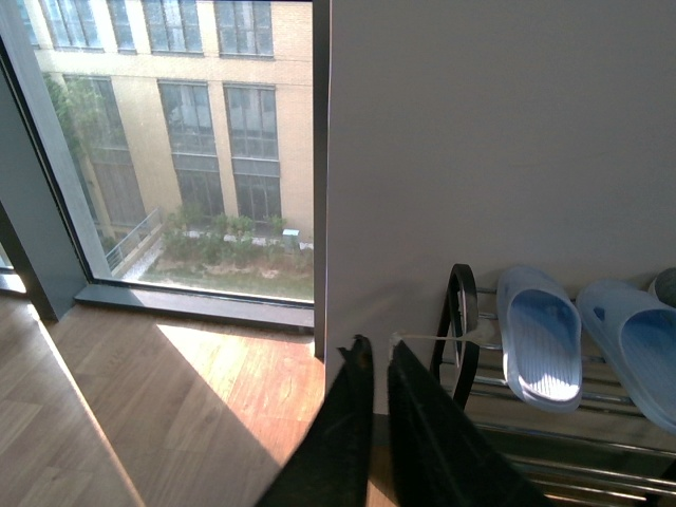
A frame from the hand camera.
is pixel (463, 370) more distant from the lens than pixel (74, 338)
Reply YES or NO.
NO
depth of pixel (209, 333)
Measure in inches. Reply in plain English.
Looking through the camera, pixel (209, 333) is about 51.9 inches away.
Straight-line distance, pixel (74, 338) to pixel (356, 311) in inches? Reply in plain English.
The vector from pixel (74, 338) to pixel (356, 311) has a length of 41.2 inches.
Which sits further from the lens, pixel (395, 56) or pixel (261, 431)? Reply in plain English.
Given pixel (261, 431) and pixel (395, 56), the farther one from the lens is pixel (261, 431).
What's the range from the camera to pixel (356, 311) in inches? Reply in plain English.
The range from the camera to pixel (356, 311) is 27.7 inches.
